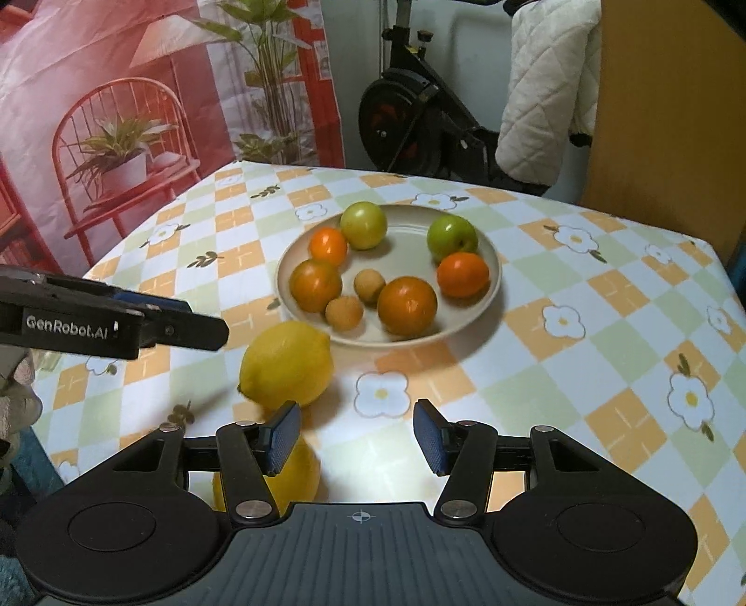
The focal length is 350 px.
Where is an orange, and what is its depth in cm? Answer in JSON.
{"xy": [408, 301], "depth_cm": 24.2}
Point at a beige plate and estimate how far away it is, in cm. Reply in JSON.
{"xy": [402, 253], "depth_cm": 33.7}
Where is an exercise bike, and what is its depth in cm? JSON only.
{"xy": [418, 129], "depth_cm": 111.7}
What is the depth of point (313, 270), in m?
0.274
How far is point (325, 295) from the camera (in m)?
0.273
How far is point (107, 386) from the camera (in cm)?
27.2
